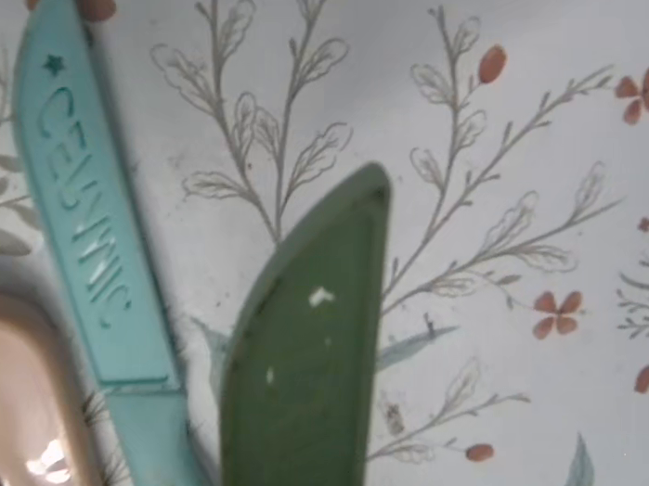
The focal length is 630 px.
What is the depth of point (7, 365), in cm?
13.4
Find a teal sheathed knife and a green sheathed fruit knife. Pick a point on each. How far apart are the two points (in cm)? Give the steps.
Teal sheathed knife: at (98, 239), depth ≈ 13.5 cm
Green sheathed fruit knife: at (306, 356), depth ≈ 8.3 cm
Gap across the image ≈ 4.6 cm
Depth gap = 13.5 − 8.3 = 5.2 cm
Straight-line distance = √(gap across the image² + depth gap²) = √(4.6² + 5.2²) = 6.9 cm
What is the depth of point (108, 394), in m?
0.145
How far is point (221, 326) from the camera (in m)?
0.151
